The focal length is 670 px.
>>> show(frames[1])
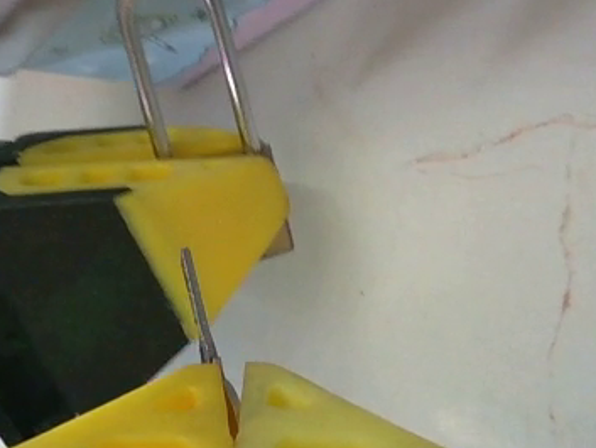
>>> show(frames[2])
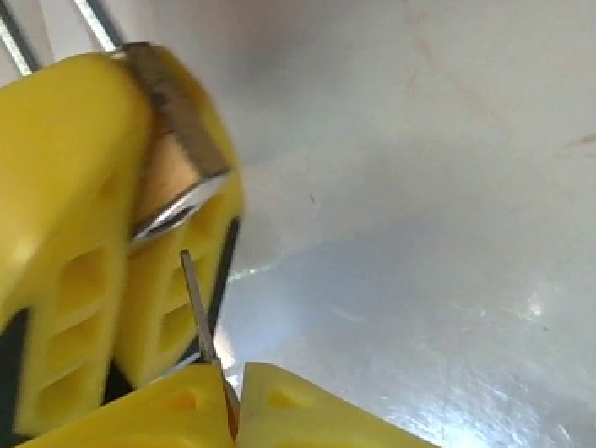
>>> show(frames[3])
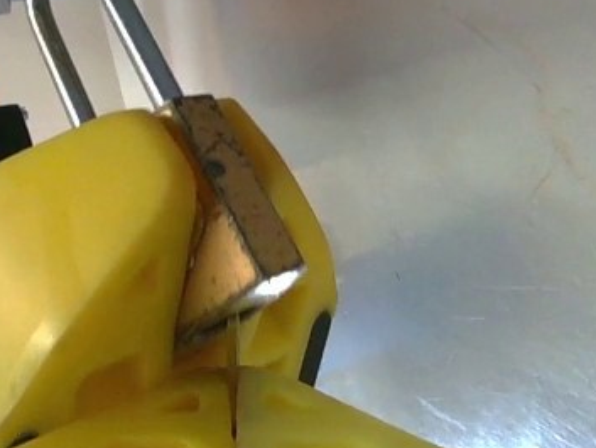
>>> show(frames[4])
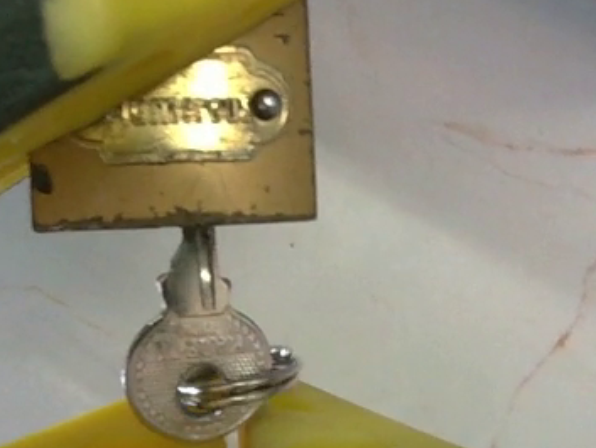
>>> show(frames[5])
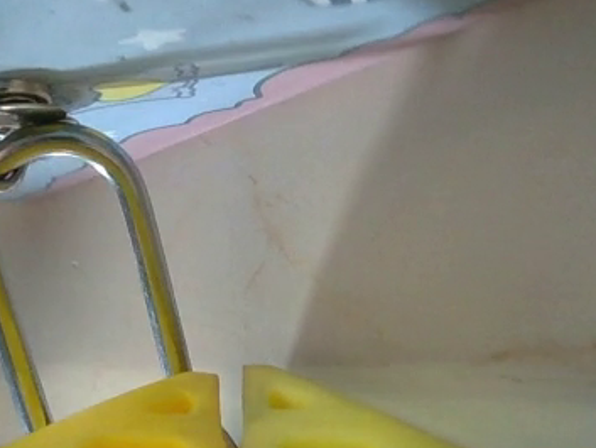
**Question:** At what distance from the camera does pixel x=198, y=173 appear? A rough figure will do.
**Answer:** Around 117 millimeters

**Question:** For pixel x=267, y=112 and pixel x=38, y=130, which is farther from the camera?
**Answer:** Pixel x=267, y=112

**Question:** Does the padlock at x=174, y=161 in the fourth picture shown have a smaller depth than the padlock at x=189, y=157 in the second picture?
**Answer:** Yep

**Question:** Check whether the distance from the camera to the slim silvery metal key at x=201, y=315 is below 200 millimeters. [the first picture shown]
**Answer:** Yep

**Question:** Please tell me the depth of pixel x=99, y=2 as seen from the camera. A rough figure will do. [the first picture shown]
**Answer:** Around 158 millimeters

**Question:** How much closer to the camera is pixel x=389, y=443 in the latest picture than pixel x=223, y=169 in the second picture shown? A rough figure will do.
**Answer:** 25 millimeters

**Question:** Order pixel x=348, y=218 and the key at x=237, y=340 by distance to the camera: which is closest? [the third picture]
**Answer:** The key at x=237, y=340

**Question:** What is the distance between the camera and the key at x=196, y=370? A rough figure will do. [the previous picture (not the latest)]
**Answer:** Around 69 millimeters

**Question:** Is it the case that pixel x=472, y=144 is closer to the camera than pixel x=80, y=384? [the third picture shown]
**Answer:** Nope

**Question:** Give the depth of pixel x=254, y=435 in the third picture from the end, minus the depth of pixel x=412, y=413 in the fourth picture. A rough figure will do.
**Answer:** -56 millimeters

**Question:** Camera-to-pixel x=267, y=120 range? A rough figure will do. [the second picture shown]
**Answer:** Around 204 millimeters

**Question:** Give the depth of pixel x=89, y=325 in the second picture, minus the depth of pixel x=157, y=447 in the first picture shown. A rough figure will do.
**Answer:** 32 millimeters

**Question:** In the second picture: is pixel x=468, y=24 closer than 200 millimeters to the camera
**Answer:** Yep

